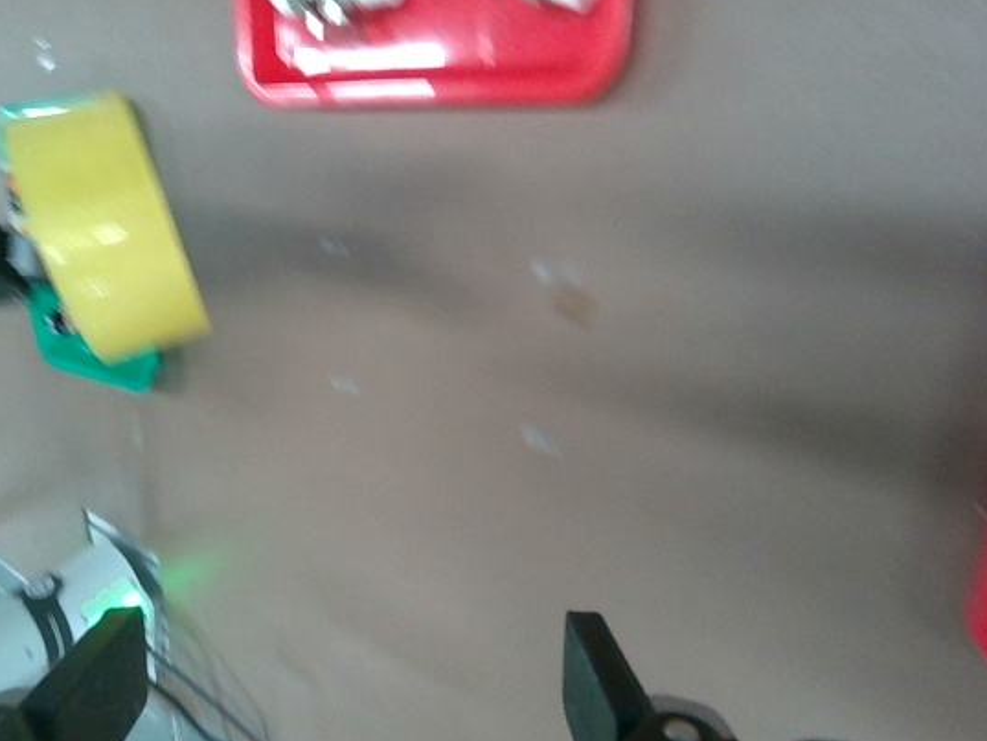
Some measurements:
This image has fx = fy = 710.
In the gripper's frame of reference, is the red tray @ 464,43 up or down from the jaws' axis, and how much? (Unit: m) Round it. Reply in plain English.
In the end effector's frame, the vertical correction needed to align with the red tray @ 464,43 is 0.24 metres up.
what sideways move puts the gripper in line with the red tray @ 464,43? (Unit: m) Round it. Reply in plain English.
I need to move sideways to line up with the red tray @ 464,43, and the move is 0.05 metres to the right.
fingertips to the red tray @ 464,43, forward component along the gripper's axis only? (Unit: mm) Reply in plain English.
To be level with the red tray @ 464,43, the gripper must still advance 358 millimetres.
